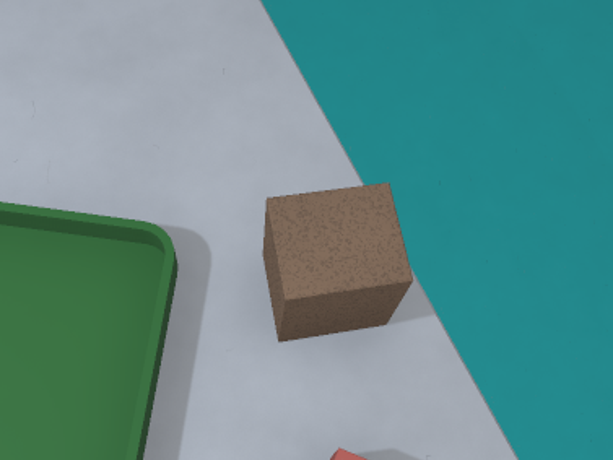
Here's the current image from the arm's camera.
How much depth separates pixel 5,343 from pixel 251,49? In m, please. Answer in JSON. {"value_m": 0.105}
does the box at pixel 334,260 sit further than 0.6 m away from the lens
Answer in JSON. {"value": false}
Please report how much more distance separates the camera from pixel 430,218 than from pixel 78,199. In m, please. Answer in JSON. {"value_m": 0.833}
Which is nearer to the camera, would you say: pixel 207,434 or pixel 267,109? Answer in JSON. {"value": "pixel 207,434"}
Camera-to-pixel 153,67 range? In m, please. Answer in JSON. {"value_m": 0.550}
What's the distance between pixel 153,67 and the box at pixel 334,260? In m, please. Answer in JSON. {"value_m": 0.230}
